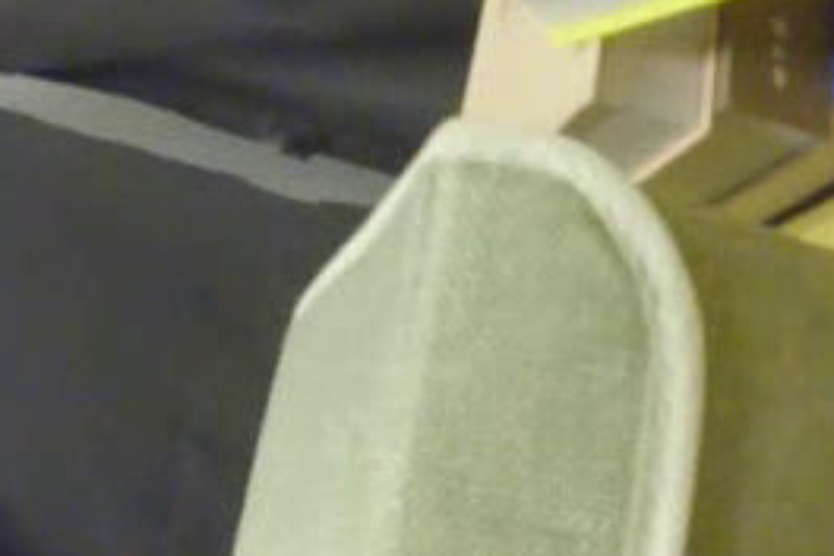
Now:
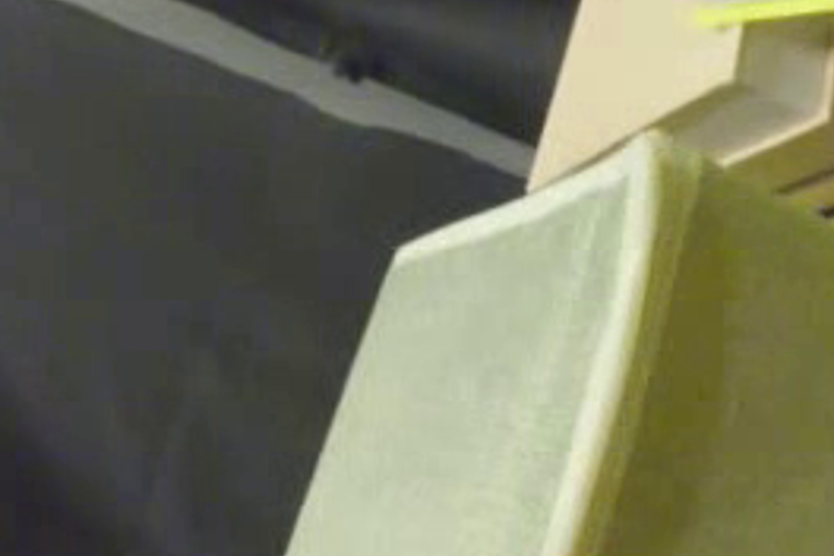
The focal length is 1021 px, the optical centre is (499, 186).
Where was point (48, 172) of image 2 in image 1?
[8, 276]
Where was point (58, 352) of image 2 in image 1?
[41, 456]
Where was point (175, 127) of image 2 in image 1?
[127, 220]
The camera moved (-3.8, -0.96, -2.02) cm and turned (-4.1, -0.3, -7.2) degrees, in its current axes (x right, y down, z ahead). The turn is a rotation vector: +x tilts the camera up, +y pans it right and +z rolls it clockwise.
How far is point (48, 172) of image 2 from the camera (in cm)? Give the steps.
In image 1: (8, 276)
Lens distortion: too large to triangulate
Depth by eye ~ 98.6 cm
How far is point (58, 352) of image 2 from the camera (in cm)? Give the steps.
In image 1: (41, 456)
Lens distortion: too large to triangulate
Depth by eye ~ 96.2 cm
